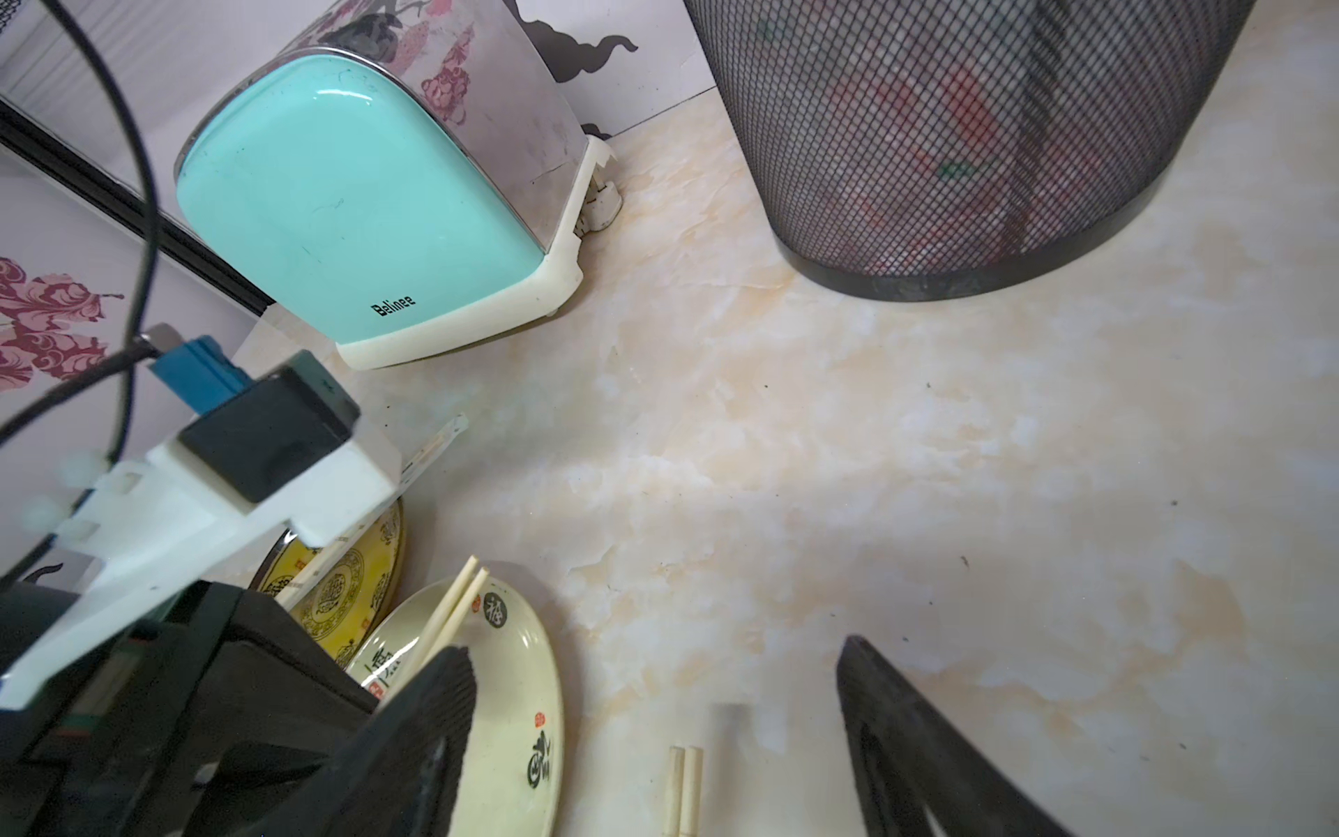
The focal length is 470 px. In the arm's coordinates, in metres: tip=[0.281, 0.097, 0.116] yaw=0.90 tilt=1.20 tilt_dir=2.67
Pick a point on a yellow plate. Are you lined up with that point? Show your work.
Yellow plate: at (363, 602)
Where the gripper would land if lowered straight down: (785, 735)
Error right in the image ≈ -0.251 m
Error up in the image ≈ 0.073 m
Image right, in the arm's axes = (cos(yaw), sin(yaw)) = (cos(0.90), sin(0.90)) = (0.622, 0.783)
Image up, in the arm's axes = (-sin(yaw), cos(yaw)) = (-0.783, 0.622)
Move = error right * image right + error up * image up = -0.251 * (0.622, 0.783) + 0.073 * (-0.783, 0.622) = (-0.213, -0.151) m
Goal = tip + move = (0.281, 0.097) + (-0.213, -0.151) = (0.068, -0.054) m
Length of the move = sqrt((-0.213)^2 + (-0.151)^2) = 0.261 m
Lined up (within 0.02 m)? 0.261 >= 0.02, so no
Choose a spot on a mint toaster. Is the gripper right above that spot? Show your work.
Mint toaster: at (363, 201)
Where the gripper would land if lowered straight down: (785, 735)
Error right in the image ≈ -0.183 m
Error up in the image ≈ 0.250 m
Image right, in the arm's axes = (cos(yaw), sin(yaw)) = (cos(0.90), sin(0.90)) = (0.622, 0.783)
Image up, in the arm's axes = (-sin(yaw), cos(yaw)) = (-0.783, 0.622)
Move = error right * image right + error up * image up = -0.183 * (0.622, 0.783) + 0.250 * (-0.783, 0.622) = (-0.310, 0.012) m
Goal = tip + move = (0.281, 0.097) + (-0.310, 0.012) = (-0.029, 0.109) m
Length of the move = sqrt((-0.310)^2 + 0.012^2) = 0.310 m
Lined up (within 0.02 m)? 0.310 >= 0.02, so no
